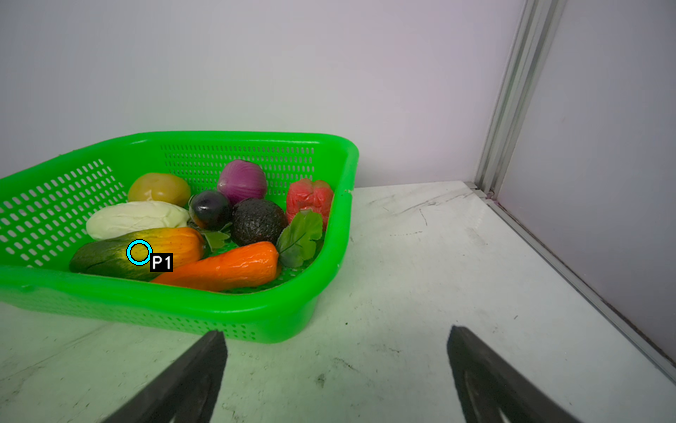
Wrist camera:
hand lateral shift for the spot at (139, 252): Left by 19 cm
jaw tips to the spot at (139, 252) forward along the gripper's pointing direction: 13 cm
